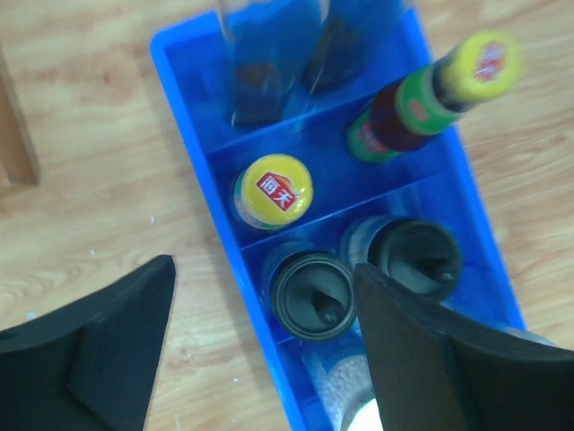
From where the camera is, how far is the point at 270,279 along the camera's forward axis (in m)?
0.280

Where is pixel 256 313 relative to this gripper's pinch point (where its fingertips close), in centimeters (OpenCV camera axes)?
(-1.4, 5.3, 13.8)

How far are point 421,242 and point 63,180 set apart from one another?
318 mm

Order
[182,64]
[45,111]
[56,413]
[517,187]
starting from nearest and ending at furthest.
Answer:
[56,413] < [182,64] < [45,111] < [517,187]

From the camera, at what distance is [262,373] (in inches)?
14.74

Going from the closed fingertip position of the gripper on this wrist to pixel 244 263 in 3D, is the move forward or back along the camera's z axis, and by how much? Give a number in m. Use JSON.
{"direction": "forward", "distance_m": 0.137}

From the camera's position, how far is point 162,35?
0.919 ft

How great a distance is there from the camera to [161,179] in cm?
36.3

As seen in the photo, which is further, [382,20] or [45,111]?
[45,111]

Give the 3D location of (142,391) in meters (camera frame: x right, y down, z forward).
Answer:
(-0.043, 0.052, 0.111)

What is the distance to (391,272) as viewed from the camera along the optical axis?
26.8 centimetres

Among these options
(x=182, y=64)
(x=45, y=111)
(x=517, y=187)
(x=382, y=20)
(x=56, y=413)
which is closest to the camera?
(x=56, y=413)

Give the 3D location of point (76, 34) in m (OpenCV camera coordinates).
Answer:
(-0.199, -0.171, 0.353)

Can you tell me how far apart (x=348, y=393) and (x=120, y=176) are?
272 mm

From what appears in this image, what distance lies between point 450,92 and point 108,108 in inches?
11.73

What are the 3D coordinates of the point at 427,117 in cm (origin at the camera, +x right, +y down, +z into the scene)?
(8.2, -5.8, 23.3)

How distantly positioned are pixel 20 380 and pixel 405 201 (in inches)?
14.34

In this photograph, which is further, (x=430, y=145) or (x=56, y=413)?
(x=430, y=145)

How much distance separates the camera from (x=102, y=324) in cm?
8.3

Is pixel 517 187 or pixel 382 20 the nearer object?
pixel 382 20

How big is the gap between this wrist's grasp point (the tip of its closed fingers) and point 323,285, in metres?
0.121

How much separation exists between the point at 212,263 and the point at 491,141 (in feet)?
0.995

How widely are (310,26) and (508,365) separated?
0.717ft

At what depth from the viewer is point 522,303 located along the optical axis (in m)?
0.403

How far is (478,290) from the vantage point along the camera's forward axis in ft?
1.104

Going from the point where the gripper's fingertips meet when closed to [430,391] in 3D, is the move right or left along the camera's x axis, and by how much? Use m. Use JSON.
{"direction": "right", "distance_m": 0.039}

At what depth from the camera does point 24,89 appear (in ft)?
1.141
